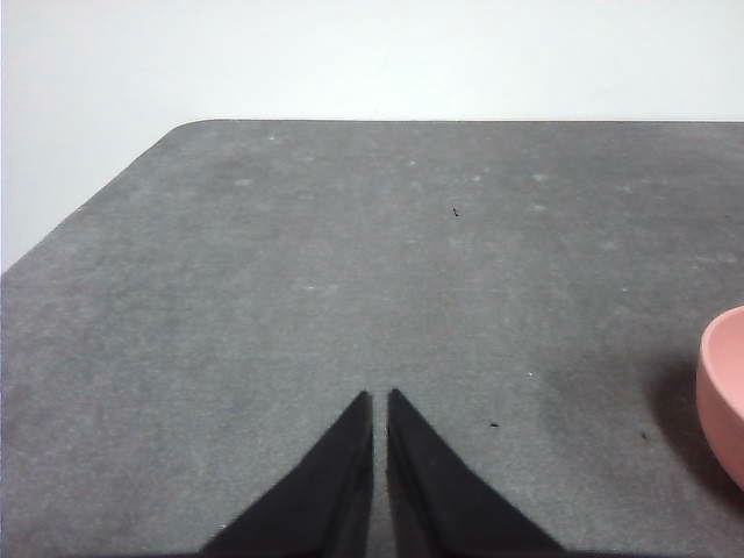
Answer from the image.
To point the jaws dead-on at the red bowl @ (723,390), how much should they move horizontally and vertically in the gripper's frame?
5.3 inches to the right, 1.7 inches down.
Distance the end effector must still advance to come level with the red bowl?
~3.0 inches.
